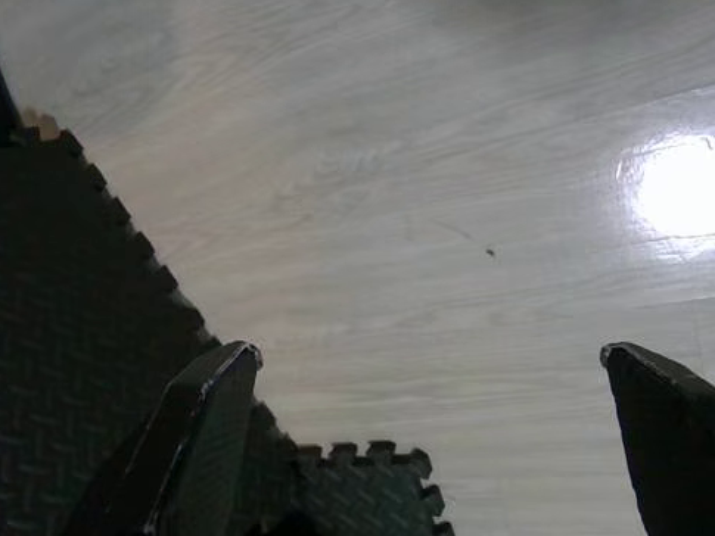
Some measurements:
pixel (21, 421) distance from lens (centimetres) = 58.5
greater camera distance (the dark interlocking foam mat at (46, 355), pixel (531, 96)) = dark interlocking foam mat at (46, 355)
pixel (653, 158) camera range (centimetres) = 49.1
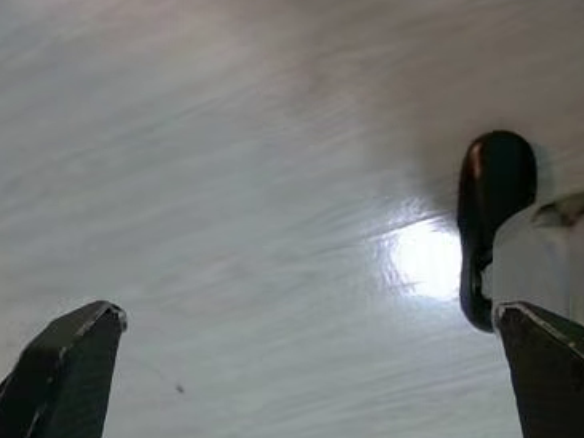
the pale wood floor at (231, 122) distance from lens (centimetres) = 62.5
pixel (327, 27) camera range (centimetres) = 59.1
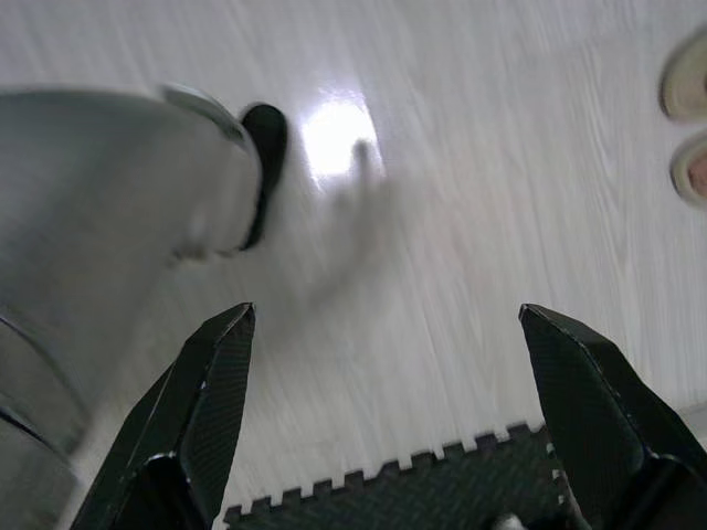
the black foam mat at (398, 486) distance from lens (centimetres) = 73.5
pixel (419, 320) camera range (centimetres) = 66.7
